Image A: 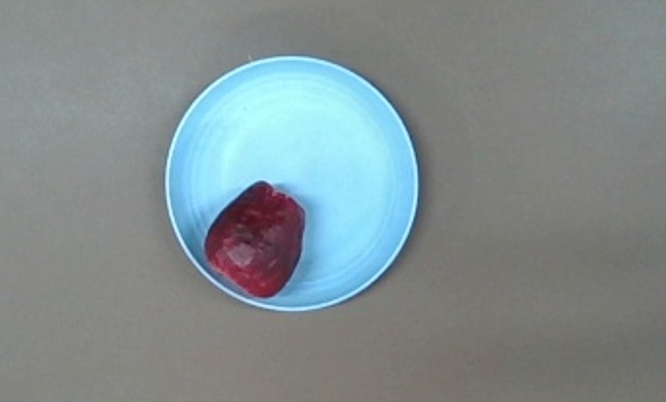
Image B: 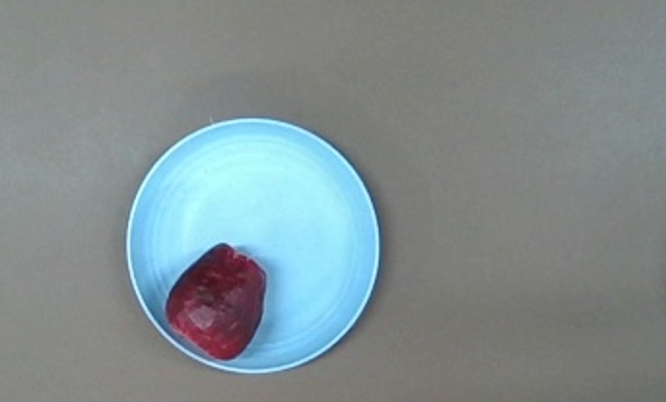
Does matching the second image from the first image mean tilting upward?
yes
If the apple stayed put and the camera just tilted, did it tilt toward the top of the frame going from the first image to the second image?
yes
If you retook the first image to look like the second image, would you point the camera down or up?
up
